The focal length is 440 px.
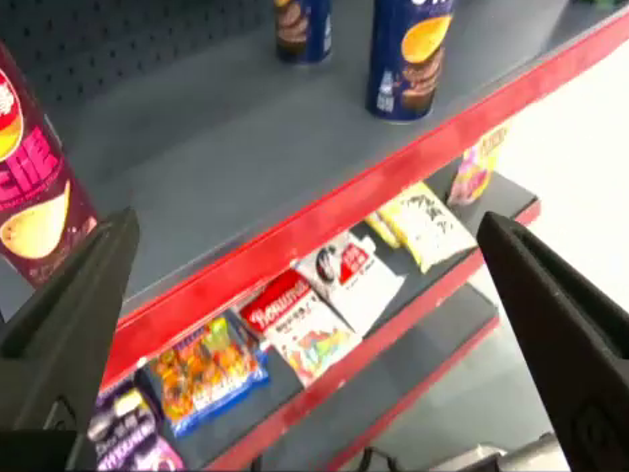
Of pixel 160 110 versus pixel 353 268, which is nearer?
pixel 160 110

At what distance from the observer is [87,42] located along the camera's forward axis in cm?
47.0

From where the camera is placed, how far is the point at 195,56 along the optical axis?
1.768ft

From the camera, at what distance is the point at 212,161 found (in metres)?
0.410

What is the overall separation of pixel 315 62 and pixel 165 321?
347 millimetres

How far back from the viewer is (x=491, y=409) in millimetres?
1269

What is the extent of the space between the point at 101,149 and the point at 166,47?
168 millimetres

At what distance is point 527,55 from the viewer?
1.645 ft

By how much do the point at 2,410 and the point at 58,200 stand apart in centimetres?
22.0

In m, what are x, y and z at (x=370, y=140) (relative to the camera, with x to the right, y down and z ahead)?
(0.052, -0.090, 0.419)

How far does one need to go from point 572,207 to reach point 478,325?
2.386 ft

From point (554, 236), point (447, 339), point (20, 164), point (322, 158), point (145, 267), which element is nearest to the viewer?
point (20, 164)

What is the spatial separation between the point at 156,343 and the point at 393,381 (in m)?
0.844

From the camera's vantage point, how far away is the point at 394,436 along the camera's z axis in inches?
46.60

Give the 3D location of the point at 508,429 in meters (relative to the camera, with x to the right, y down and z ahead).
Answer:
(0.528, 0.529, 1.237)

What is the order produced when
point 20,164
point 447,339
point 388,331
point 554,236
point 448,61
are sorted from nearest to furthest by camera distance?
point 20,164 → point 448,61 → point 388,331 → point 447,339 → point 554,236

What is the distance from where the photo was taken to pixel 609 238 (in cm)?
154.4

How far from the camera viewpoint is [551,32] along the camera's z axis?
53.7 cm

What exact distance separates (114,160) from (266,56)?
228 mm

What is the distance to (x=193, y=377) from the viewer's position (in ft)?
2.142

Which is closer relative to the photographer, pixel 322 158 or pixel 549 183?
pixel 322 158

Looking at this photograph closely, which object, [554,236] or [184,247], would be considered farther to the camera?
[554,236]

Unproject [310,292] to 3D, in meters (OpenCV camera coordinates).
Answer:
(-0.008, 0.097, 0.752)
